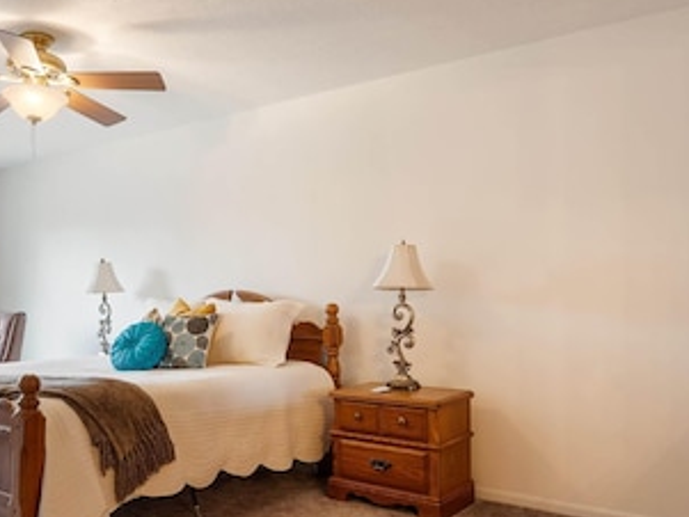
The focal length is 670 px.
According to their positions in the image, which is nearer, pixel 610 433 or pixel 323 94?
pixel 610 433

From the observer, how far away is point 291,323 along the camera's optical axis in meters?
4.14

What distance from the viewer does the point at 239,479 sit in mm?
3909

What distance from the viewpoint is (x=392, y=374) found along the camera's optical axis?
407 cm

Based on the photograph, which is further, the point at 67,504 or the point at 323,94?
the point at 323,94

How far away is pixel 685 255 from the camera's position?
11.0 feet

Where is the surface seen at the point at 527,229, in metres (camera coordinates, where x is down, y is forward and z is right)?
(-0.14, 3.72, 0.91)

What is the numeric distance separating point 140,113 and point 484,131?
235 cm

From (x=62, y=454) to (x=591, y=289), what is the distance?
2.61 meters

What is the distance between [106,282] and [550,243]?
3.21 m

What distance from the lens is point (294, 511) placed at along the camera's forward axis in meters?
3.37

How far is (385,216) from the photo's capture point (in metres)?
4.13

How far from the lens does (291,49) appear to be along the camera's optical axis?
11.8 feet

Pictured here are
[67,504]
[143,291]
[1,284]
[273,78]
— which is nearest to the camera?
[67,504]

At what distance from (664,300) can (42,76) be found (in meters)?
3.06

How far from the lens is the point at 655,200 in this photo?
3.44 metres

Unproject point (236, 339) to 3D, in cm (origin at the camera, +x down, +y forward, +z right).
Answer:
(50, 404, -68)

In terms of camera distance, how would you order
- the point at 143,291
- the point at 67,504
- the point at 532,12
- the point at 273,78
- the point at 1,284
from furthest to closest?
the point at 1,284 > the point at 143,291 > the point at 273,78 > the point at 532,12 > the point at 67,504

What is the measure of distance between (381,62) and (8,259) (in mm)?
4290

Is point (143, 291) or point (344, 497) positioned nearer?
point (344, 497)

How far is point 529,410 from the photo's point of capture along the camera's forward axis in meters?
3.65

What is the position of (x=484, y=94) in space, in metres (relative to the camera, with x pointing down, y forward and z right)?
(-0.88, 3.89, 0.72)

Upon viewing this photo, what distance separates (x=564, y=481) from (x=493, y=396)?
0.52 meters
